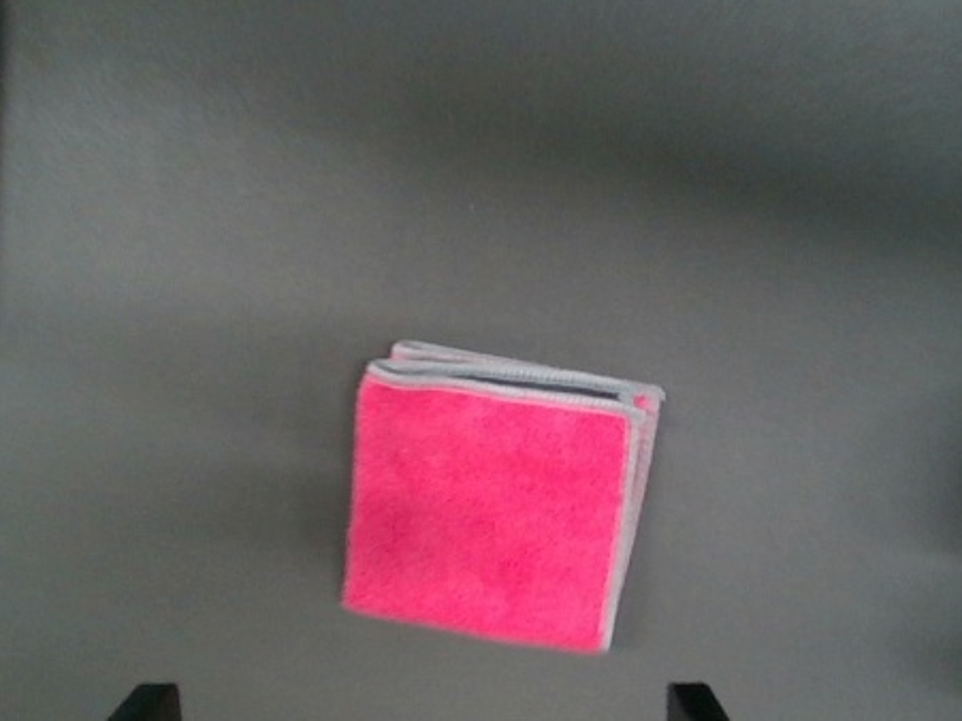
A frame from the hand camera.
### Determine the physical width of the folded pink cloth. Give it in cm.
12.4 centimetres.

